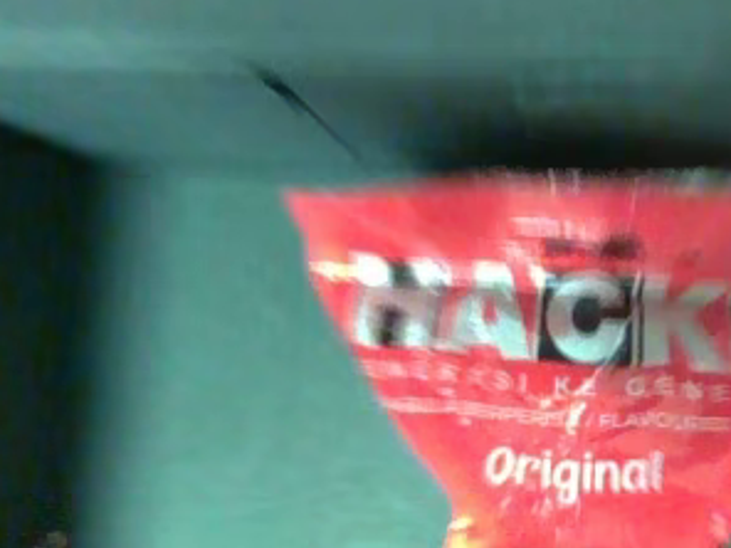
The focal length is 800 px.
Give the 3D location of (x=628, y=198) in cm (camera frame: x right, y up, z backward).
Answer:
(4.9, 1.4, -14.5)

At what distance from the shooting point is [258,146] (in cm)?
19.3

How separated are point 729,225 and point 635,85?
0.107 feet

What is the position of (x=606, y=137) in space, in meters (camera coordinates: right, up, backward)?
(0.049, 0.028, -0.158)

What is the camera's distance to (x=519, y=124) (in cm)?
15.7

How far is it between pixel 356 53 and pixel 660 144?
0.212 ft

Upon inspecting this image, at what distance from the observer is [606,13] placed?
0.442ft

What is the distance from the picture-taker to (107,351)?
0.746 feet

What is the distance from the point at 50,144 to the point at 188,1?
0.072 metres

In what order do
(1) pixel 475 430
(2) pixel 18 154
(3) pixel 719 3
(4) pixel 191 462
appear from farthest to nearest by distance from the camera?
(4) pixel 191 462, (2) pixel 18 154, (1) pixel 475 430, (3) pixel 719 3

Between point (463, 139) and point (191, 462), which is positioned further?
point (191, 462)

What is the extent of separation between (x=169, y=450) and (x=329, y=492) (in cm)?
4.6

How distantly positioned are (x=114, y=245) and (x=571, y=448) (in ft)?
0.457

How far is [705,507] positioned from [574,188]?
64 mm

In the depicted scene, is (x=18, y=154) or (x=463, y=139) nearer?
(x=463, y=139)

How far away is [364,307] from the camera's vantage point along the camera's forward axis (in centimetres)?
16.3

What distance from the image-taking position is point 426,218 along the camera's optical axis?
0.158 meters

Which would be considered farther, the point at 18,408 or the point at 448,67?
the point at 18,408

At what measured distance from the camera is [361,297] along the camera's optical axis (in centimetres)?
16.3

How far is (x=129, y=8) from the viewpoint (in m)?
0.153

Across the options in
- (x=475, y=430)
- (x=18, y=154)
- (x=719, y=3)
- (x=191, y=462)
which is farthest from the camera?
(x=191, y=462)

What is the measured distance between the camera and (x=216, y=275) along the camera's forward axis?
0.223 m

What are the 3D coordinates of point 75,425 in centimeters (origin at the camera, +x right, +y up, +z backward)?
(-7.6, -4.1, -22.1)
